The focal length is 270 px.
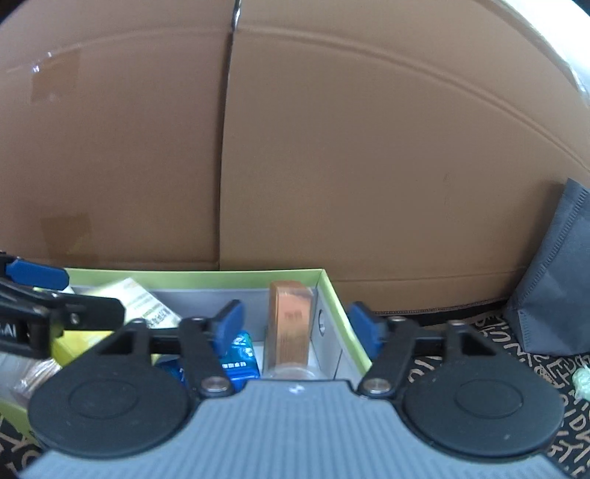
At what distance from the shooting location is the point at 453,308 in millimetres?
305

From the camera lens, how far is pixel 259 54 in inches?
6.51

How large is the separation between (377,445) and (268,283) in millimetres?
187

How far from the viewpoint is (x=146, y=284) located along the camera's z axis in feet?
0.658

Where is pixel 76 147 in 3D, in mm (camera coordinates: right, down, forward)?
(-181, -76, 164)

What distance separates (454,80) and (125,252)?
13.21 inches

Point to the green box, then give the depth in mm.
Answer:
(332, 295), 203 mm

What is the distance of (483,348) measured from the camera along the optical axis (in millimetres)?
66

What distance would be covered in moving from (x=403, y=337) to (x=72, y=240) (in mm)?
266

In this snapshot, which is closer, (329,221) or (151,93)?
(151,93)

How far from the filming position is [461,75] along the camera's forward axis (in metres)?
0.188

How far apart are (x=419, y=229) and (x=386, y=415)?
0.227 meters

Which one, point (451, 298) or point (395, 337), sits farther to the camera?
point (451, 298)

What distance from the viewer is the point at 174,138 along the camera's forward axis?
0.604 feet

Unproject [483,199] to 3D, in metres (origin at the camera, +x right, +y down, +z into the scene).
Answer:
(0.202, -0.042, 0.243)

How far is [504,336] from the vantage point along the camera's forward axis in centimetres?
28.6

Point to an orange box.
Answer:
(290, 324)

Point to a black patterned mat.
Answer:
(532,361)

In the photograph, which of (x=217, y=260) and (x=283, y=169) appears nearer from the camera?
(x=283, y=169)

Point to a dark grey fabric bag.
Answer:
(553, 287)

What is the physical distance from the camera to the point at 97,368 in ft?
0.165

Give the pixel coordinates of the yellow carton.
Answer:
[144, 302]
